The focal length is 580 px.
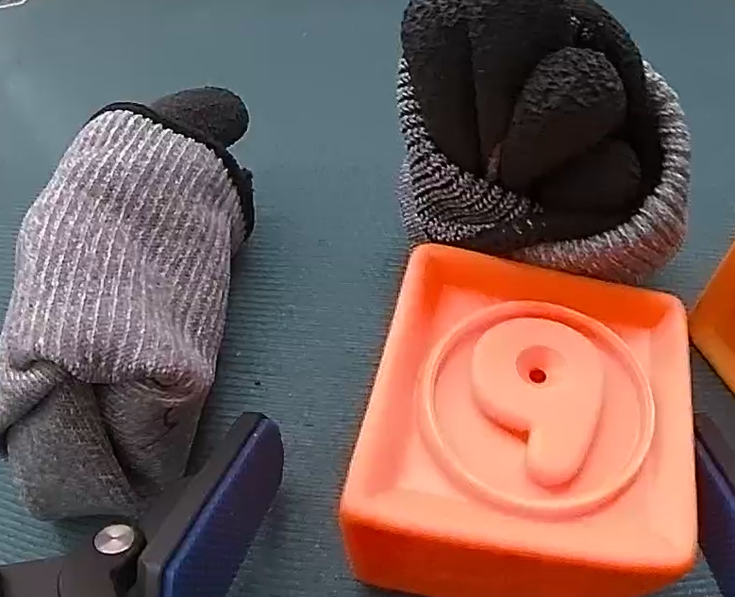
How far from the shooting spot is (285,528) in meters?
0.12

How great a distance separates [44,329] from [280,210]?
101 millimetres

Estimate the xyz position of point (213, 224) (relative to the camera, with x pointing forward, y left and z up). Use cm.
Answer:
(14.0, 3.8, 1.8)

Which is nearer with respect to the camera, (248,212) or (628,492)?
(628,492)

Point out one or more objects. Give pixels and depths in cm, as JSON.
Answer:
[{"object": "number block", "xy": [522, 429], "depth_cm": 8.4}]

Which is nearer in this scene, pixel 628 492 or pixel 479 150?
pixel 628 492

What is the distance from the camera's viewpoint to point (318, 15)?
0.913 ft

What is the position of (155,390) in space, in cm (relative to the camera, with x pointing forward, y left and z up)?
(10.7, 4.2, -1.8)

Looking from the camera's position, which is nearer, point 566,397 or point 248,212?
point 566,397

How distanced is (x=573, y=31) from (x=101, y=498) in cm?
12.6

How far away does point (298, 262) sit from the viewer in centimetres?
17.3

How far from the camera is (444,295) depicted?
100mm

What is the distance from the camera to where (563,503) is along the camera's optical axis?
0.249 ft

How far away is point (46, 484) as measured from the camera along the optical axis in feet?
0.35

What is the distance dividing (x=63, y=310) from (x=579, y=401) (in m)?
0.09

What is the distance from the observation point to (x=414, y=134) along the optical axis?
0.345 ft

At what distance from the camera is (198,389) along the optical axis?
116 millimetres
